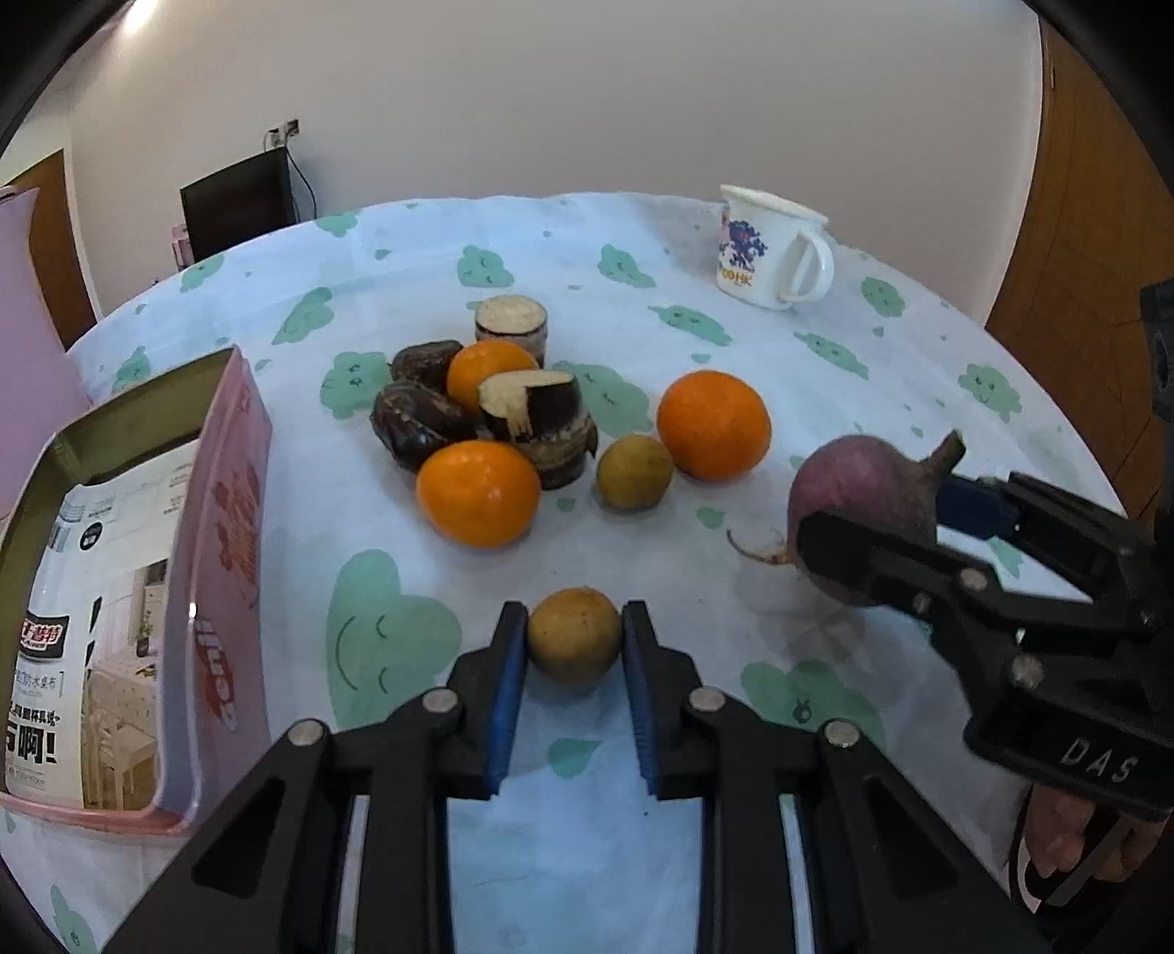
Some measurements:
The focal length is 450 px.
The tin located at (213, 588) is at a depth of ten centimetres.
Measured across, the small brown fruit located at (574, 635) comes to two centimetres.
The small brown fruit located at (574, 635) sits ten centimetres from the camera.
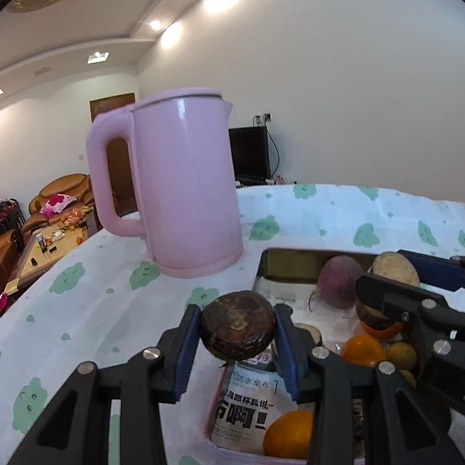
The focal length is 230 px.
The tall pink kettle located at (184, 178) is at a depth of twenty-four centimetres.
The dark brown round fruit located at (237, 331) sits ten centimetres from the camera.
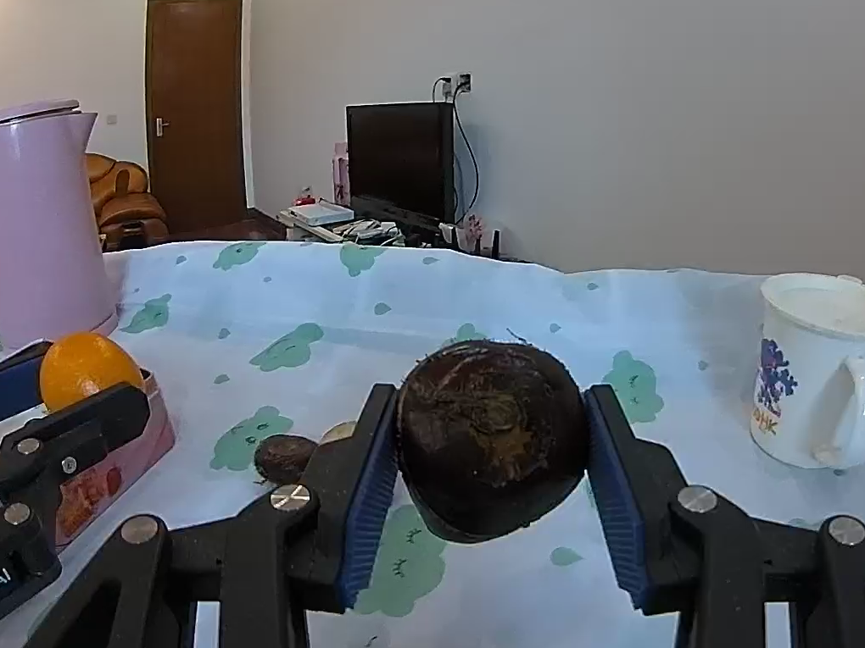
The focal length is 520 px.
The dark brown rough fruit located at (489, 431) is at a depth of ten centimetres.
